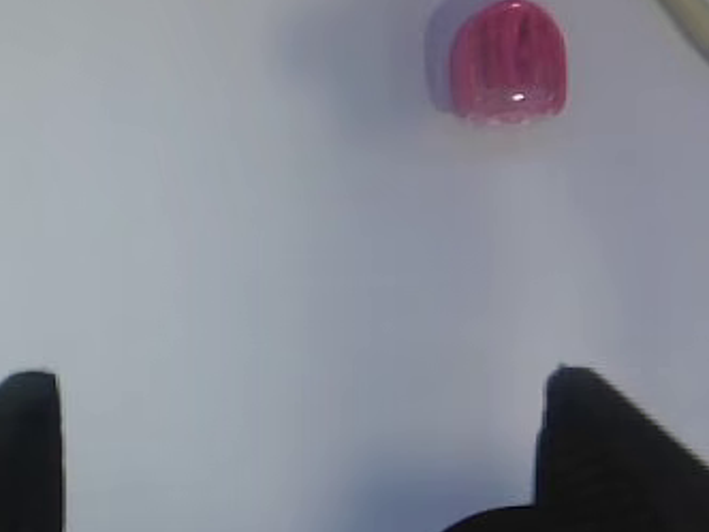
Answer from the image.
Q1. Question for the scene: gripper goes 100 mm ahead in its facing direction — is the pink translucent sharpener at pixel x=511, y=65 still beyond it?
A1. yes

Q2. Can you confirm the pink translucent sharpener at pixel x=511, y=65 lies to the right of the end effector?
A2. yes

